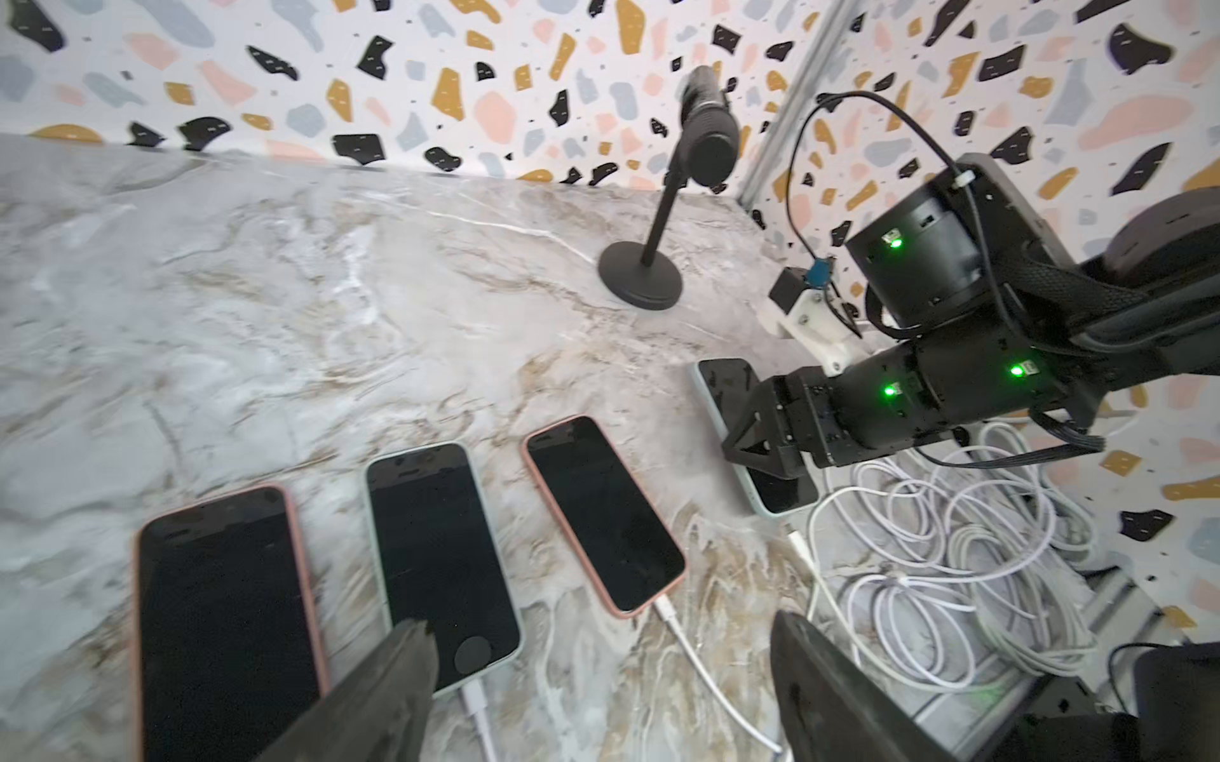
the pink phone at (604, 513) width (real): 7.0 cm
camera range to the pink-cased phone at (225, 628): 22.4 cm
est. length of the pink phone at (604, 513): 14.7 cm
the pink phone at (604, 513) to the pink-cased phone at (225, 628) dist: 22.7 cm
